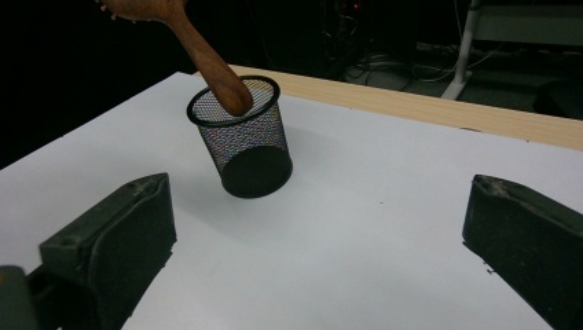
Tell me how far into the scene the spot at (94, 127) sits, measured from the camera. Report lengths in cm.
The spot at (94, 127) sits about 49.6 centimeters away.
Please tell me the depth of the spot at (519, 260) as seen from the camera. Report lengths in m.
0.072 meters from the camera.
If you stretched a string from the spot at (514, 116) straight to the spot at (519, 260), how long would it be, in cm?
Straight line: 38.7 centimeters.
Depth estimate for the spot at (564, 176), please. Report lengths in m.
Maybe 0.268 meters.
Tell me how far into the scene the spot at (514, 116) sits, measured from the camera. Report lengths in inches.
Looks like 14.7 inches.
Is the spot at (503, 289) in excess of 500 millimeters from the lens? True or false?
false
